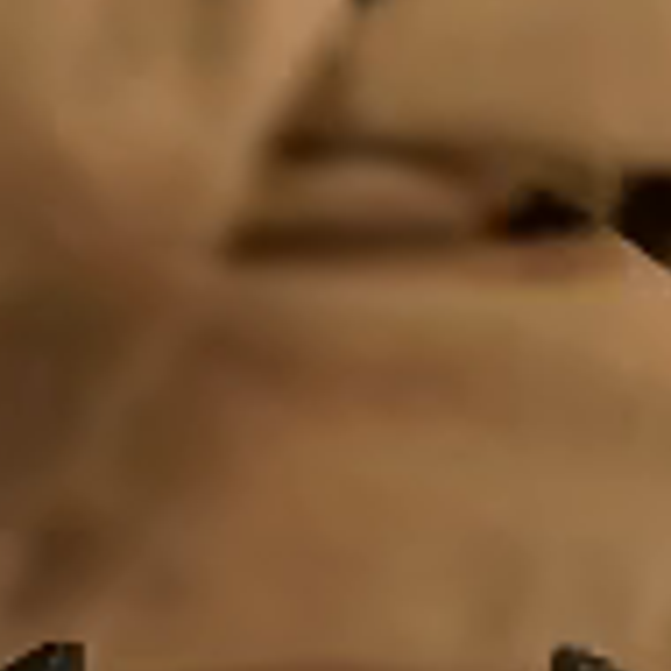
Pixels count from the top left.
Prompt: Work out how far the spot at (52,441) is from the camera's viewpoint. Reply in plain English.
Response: The depth is 275 mm.

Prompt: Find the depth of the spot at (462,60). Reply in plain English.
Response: About 297 mm from the camera.

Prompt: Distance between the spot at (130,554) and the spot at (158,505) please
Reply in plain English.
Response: About 10 mm apart.

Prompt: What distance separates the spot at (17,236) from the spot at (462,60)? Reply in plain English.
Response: It's about 84 mm.

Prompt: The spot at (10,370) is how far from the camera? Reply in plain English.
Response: It's roughly 269 mm from the lens.

